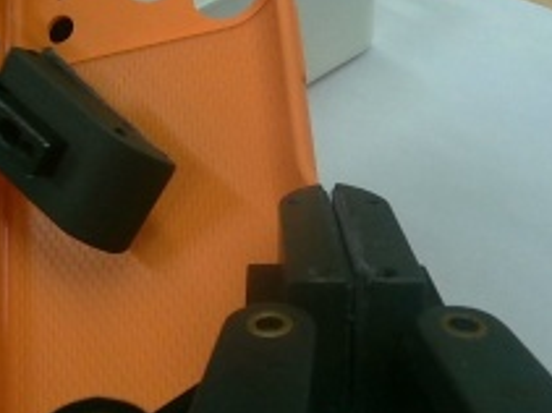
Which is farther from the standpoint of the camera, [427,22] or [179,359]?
[427,22]

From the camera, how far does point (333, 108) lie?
1.228 ft

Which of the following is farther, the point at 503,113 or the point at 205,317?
the point at 503,113

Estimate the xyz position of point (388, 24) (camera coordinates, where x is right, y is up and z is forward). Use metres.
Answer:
(0.086, 0.138, 0.431)

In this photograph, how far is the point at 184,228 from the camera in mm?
115

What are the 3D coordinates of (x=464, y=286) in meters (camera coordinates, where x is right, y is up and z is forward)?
(0.091, -0.038, 0.274)

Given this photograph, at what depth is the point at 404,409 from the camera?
0.075 metres

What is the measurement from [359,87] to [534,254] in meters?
0.166

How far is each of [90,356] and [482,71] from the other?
33.6 cm

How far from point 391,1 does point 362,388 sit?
0.430m

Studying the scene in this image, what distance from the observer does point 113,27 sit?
0.137 meters

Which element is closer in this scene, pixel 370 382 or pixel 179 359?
pixel 370 382

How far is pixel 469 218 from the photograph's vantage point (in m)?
0.300

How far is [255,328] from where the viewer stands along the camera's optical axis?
0.067m

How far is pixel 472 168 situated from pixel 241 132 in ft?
0.769

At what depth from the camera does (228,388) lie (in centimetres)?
5.6

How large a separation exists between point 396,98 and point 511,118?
0.073 meters

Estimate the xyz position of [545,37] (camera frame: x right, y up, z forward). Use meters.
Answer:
(0.186, 0.117, 0.391)

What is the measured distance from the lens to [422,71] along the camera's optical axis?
1.272ft

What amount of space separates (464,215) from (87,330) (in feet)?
0.761

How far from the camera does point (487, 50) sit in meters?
0.392

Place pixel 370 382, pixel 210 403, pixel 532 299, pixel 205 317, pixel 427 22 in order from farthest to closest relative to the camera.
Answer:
pixel 427 22, pixel 532 299, pixel 205 317, pixel 370 382, pixel 210 403

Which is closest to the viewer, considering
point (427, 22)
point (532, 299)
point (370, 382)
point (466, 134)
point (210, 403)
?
point (210, 403)
